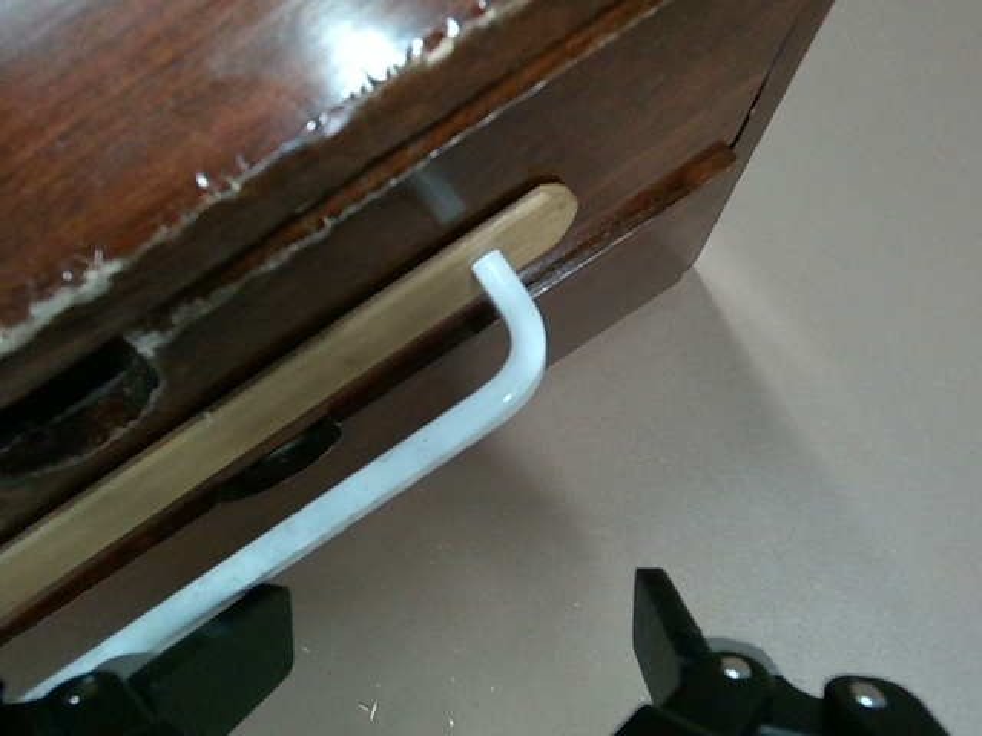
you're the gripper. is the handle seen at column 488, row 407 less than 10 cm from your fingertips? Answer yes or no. Yes.
